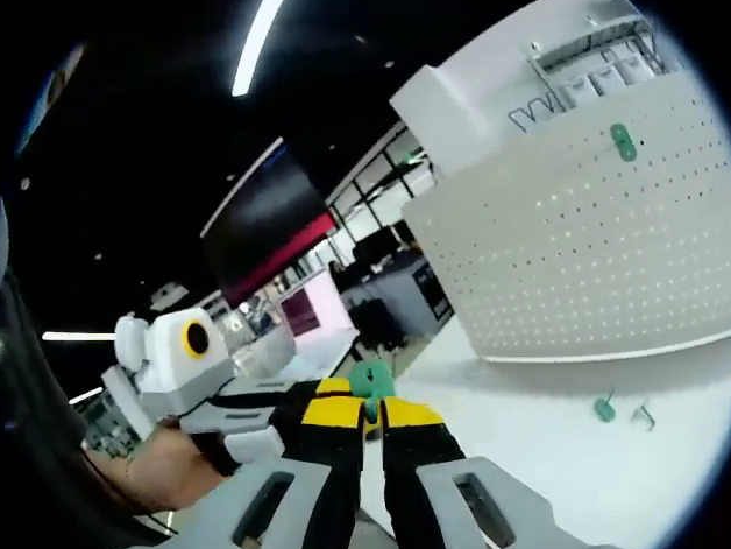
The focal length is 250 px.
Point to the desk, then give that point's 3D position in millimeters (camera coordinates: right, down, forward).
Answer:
(543, 427), at (256, 219, 236)

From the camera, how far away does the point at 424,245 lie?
452mm

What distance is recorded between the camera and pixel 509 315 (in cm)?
37.6

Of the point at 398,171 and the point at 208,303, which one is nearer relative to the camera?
the point at 398,171

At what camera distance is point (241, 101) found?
166.2 centimetres

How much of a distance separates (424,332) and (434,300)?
388mm

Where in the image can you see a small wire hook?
[643,413]

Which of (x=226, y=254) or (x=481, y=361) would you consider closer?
(x=481, y=361)

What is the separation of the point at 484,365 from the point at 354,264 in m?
2.724

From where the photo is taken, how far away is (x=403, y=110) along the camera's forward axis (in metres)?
2.488

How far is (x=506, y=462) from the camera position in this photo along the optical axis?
8.81 inches

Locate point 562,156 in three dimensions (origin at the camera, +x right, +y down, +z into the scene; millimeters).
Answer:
(233, -145, 199)

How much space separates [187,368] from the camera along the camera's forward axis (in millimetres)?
120

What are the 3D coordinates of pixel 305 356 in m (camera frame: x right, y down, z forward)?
(-0.221, 0.297, 0.852)

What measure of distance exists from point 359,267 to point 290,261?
7.781ft

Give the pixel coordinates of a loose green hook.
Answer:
(604,408)

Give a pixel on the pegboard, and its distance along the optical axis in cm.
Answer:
(577,252), 23.8 cm

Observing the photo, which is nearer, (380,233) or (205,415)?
(205,415)

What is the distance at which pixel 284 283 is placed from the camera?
3.942 meters

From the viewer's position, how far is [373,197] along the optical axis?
4598 mm

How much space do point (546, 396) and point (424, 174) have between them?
3805 mm
